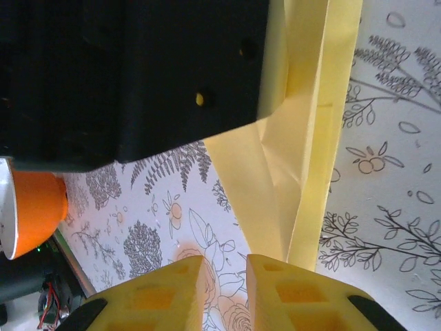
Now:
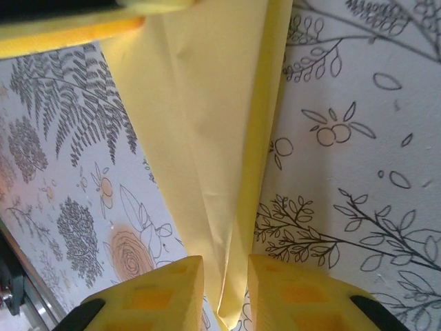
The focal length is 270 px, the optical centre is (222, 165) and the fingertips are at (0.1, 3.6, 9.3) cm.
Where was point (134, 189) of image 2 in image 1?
[202, 212]
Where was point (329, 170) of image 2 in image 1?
[369, 192]
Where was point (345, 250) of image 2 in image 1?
[386, 255]
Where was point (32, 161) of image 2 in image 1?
[106, 191]
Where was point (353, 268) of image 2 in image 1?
[393, 270]
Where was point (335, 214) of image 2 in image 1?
[375, 226]
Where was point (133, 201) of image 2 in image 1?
[200, 222]
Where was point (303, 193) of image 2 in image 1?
[349, 210]
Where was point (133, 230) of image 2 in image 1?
[198, 247]
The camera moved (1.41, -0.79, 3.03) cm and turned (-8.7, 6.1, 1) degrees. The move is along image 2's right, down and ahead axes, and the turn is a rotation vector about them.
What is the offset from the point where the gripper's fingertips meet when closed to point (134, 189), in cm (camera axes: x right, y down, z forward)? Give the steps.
Same point in image 1: (202, 212)
Lens distortion: small
With the camera's turn undone = (202, 212) rotated by (8.7, -6.1, -1) degrees = (174, 171)
Disparity in x = 174 - 134 = 40 px
Pixels from centre = 174 - 222 = -48 px
Depth = (focal length * move right - pixels from centre * move ahead) / disparity = (270 * 1.41 - (-48) * 3.03) / 40 = (380.7 - (-145.44)) / 40 = 526.14 / 40 = 13.2 cm
Right of the camera = (x - centre x) * depth / focal length = (134 - 222) * 13.2 / 270 = -4.3 cm
Down from the camera = (y - centre y) * depth / focal length = (189 - 165) * 13.2 / 270 = 1.2 cm
Offset = (right, down, depth) - fingertips = (-4.3, 1.2, 13.2) - (0.1, 3.6, 9.3) = (-4.4, -2.4, 3.9) cm
Between the fingers? no
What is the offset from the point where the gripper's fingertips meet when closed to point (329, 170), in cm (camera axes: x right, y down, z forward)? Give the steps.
Same point in image 1: (369, 192)
Lens distortion: small
With the camera's turn undone = (369, 192) rotated by (8.7, -6.1, -1) degrees = (333, 148)
Disparity in y = 148 - 170 = -22 px
Pixels from centre = 148 - 165 = -17 px
Depth = (focal length * move down - pixels from centre * move ahead) / disparity = (270 * (-0.79) - (-17) * 3.03) / (-22) = (-213.3 - (-51.51)) / (-22) = -161.79 / (-22) = 7.4 cm
Right of the camera = (x - centre x) * depth / focal length = (329 - 222) * 7.4 / 270 = 2.9 cm
Down from the camera = (y - centre y) * depth / focal length = (170 - 165) * 7.4 / 270 = 0.1 cm
Offset = (right, down, depth) - fingertips = (2.9, 0.1, 7.4) - (0.1, 3.6, 9.3) = (2.8, -3.5, -1.9) cm
Between the fingers? no
